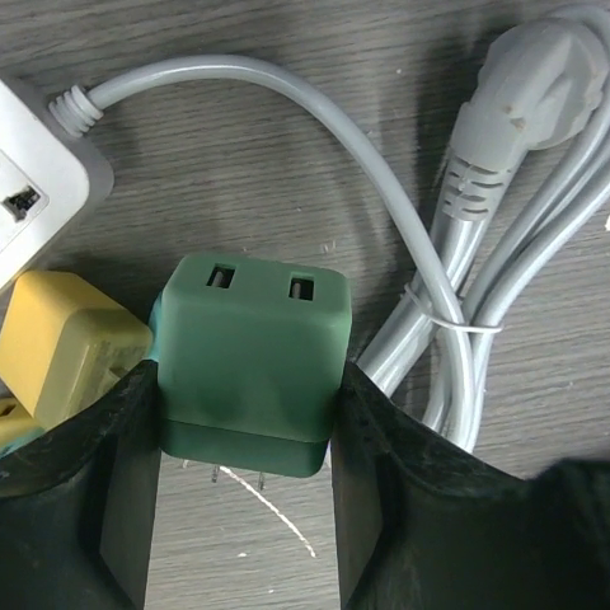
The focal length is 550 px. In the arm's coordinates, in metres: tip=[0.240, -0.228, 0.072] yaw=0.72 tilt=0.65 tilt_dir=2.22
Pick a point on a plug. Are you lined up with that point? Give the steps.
Plug: at (256, 320)
Going straight down, the gripper lands at: (241, 374)
Offset right in the image ≈ 0.001 m
Offset up in the image ≈ 0.023 m
Image right, in the arm's axes = (cos(yaw), sin(yaw)) = (cos(0.72), sin(0.72)) = (0.752, 0.659)
Image up, in the arm's axes = (-sin(yaw), cos(yaw)) = (-0.659, 0.752)
Move = offset right × image right + offset up × image up = 0.001 × (0.752, 0.659) + 0.023 × (-0.659, 0.752) = (-0.014, 0.018) m
Target = tip + move = (0.240, -0.228) + (-0.014, 0.018) = (0.226, -0.210) m
Distance to move = √((-0.014)² + 0.018²) = 0.023 m
Lined up (within 0.02 m)? 0.023 ≥ 0.02, so no
